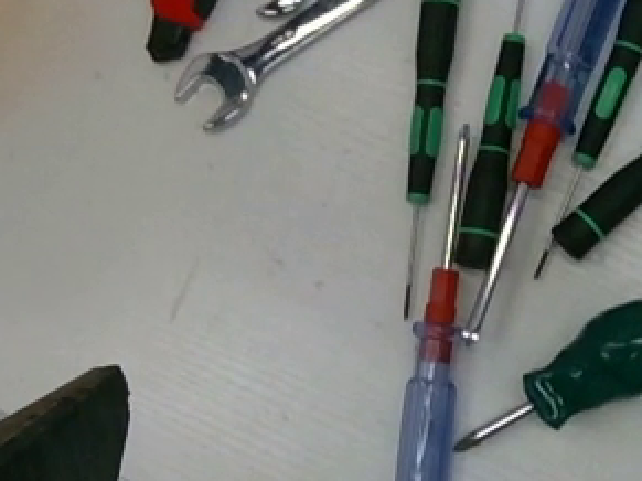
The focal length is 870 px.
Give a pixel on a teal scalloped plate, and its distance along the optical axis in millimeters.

Not in view.

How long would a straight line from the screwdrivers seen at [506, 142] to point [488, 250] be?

45 millimeters.

